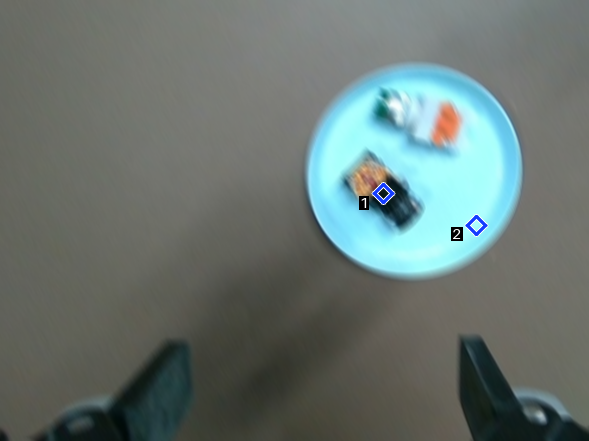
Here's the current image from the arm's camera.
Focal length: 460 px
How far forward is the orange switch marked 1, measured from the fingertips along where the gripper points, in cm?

approx. 22.1 centimetres

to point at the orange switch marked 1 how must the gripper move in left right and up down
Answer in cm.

3.2 centimetres right / 2.9 centimetres up

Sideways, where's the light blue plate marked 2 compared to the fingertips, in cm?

11.8 centimetres right

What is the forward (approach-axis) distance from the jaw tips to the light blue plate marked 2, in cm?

approx. 25.4 centimetres

